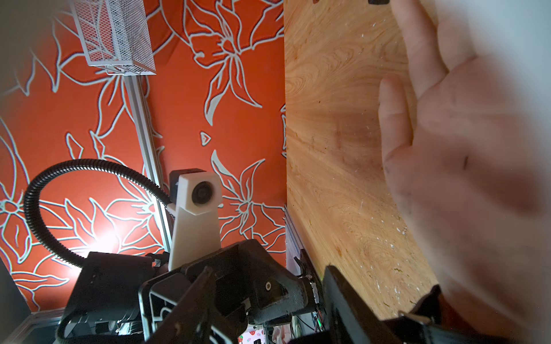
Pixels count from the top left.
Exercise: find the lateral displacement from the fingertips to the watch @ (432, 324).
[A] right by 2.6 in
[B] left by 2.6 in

A

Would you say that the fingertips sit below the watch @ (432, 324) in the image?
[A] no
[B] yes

A

